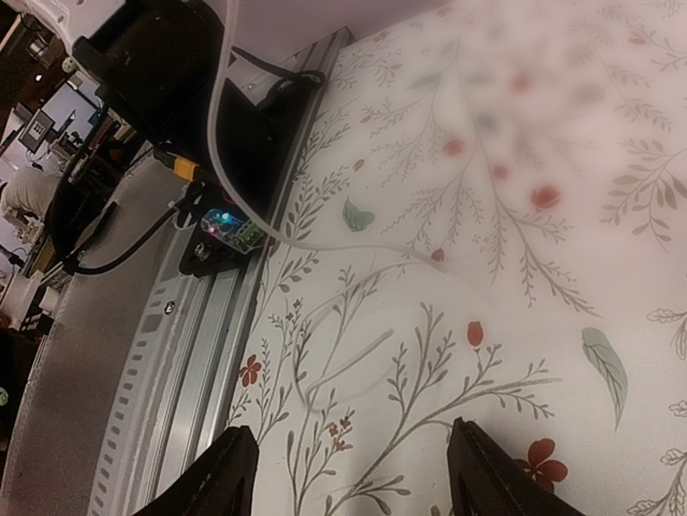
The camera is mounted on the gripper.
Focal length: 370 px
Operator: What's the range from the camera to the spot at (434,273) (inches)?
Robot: Around 5.4 inches
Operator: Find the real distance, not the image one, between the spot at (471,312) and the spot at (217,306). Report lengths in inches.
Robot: Around 5.8 inches
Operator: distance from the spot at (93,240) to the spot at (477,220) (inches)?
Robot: Around 23.9 inches
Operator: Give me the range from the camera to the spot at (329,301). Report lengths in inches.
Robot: Around 6.3 inches
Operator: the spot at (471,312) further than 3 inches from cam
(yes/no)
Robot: Yes
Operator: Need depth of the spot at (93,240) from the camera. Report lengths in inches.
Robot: Around 20.4 inches
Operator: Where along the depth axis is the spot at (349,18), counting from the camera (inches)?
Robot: Around 14.3 inches
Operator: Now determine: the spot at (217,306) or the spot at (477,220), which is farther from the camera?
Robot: The spot at (217,306)
